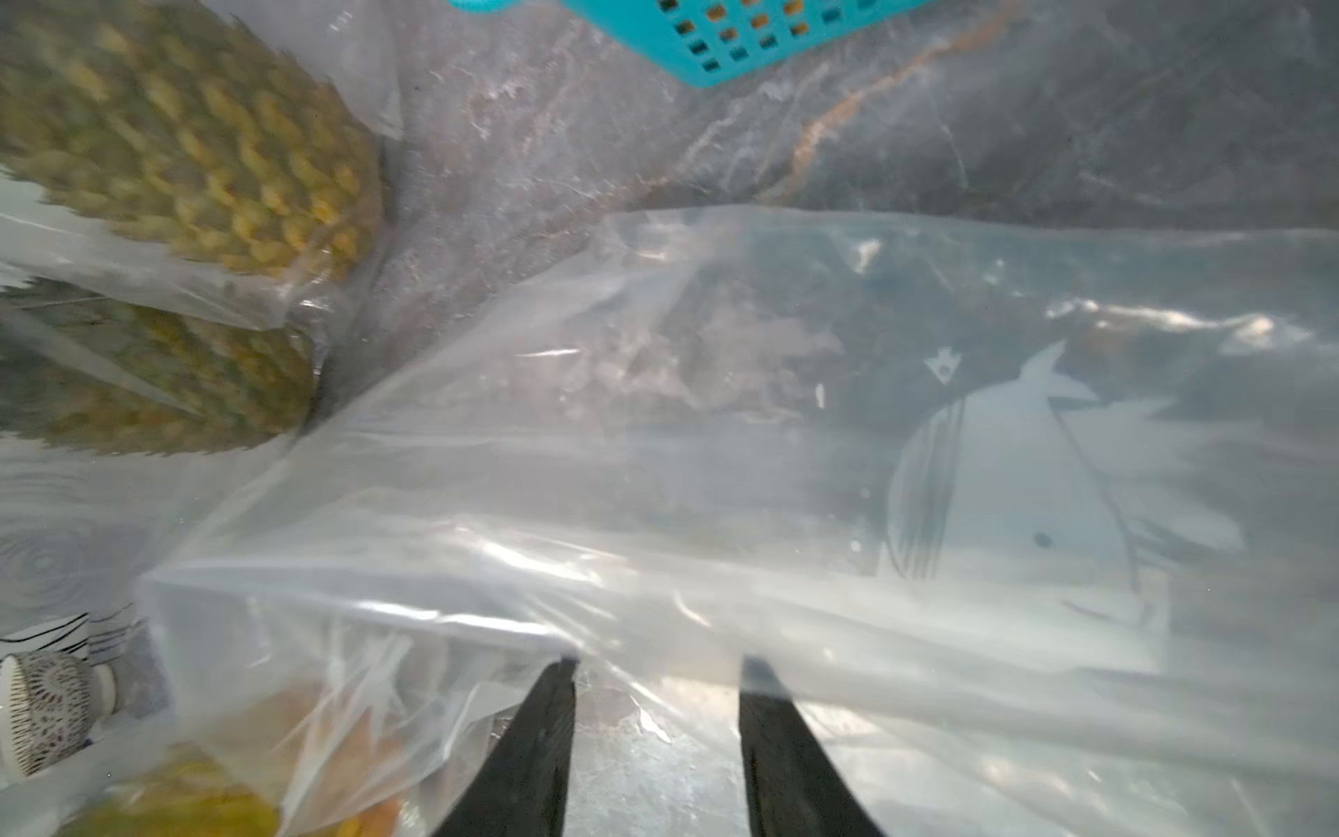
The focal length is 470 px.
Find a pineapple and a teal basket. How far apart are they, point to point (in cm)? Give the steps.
Pineapple: pixel (225, 385), depth ≈ 26.3 cm
Teal basket: pixel (708, 39), depth ≈ 16.0 cm
Offset across the image ≈ 28.1 cm
Depth offset = 26.3 - 16.0 = 10.3 cm
Straight-line distance = sqrt(offset across the image^2 + depth offset^2) = sqrt(28.1^2 + 10.3^2) = 29.9 cm
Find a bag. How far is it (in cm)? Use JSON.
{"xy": [936, 463], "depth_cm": 15.8}
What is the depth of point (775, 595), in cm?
18.1
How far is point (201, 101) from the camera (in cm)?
20.0
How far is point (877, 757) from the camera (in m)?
0.165
